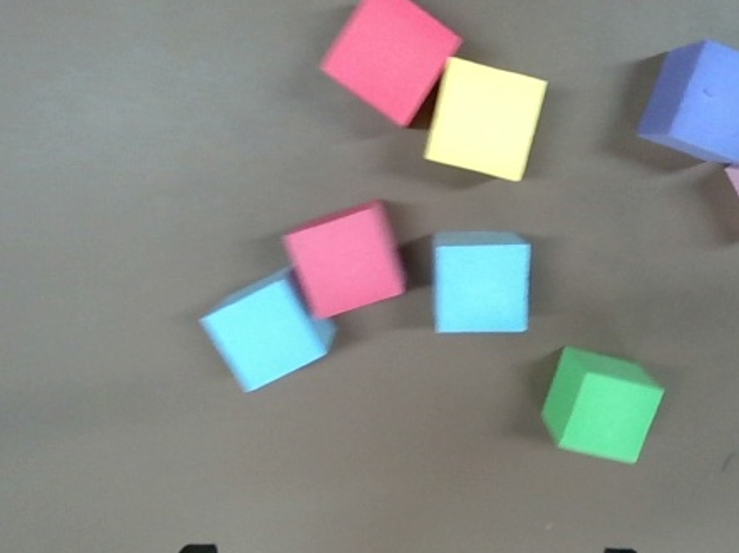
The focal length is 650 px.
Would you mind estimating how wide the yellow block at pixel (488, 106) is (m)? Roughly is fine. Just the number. 0.06
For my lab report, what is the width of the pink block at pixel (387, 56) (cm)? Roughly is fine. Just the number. 6
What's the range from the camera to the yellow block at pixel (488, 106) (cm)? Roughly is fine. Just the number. 40
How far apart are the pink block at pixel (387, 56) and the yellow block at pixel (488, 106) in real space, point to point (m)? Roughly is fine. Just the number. 0.07
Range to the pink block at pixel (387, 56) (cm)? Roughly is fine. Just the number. 39
